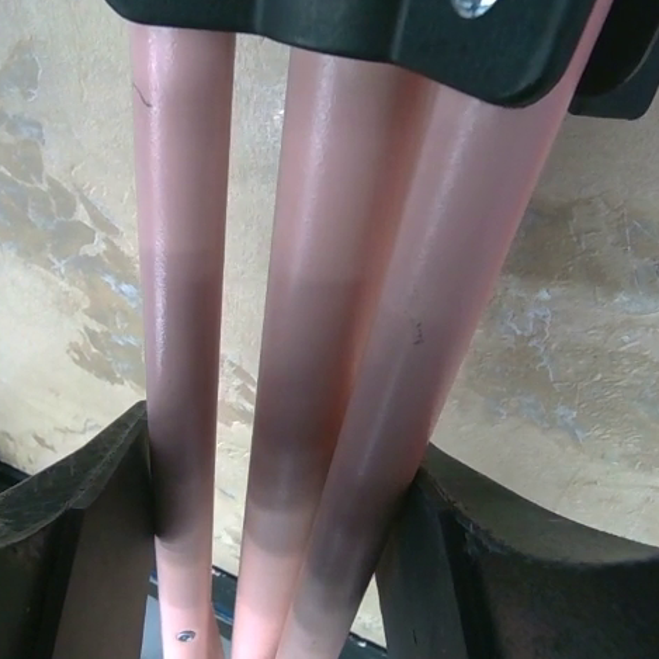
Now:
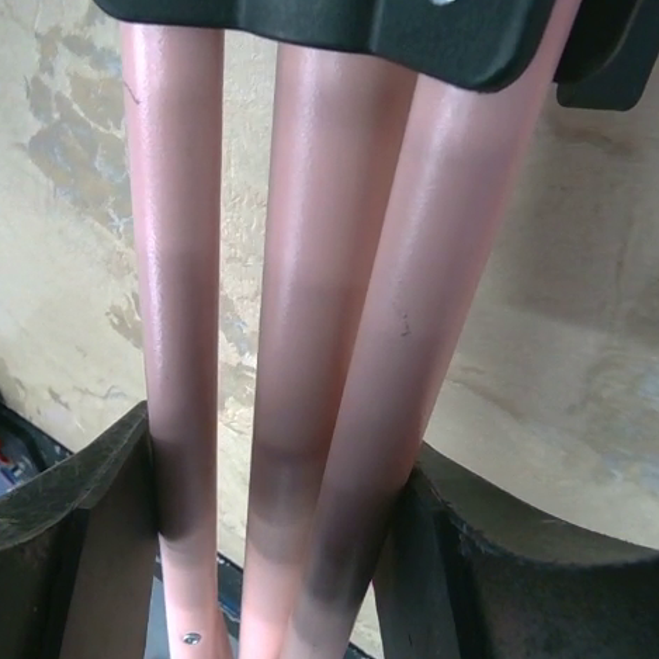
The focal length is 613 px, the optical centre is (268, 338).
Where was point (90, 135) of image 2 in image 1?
[19, 191]
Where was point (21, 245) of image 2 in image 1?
out of view
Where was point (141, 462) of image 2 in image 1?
on the gripper
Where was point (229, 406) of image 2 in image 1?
hidden
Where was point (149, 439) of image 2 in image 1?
on the gripper
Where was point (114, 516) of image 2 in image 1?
on the gripper
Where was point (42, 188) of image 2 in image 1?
out of view
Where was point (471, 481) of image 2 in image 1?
on the gripper
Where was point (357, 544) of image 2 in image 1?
on the gripper
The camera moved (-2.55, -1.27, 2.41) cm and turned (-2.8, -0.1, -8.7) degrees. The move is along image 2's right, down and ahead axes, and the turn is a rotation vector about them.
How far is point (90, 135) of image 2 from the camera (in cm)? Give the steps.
Match in image 1: (19, 191)
Lens distortion: small
With the camera's turn undone = (19, 191) rotated by (2.8, 0.1, 8.7) degrees = (44, 123)
Shift in x = 44 - 90 = -46 px
Pixels from centre = 44 - 268 = -224 px
Depth = (focal length * move right - pixels from centre * move ahead) / shift = (613 * (-2.55) - (-224) * 2.41) / (-46) = (-1563.15 - (-539.84)) / (-46) = -1023.31 / (-46) = 22.2 cm
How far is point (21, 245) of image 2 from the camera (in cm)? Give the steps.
Match in image 1: out of view, so can't triangulate
Depth: about 31.3 cm
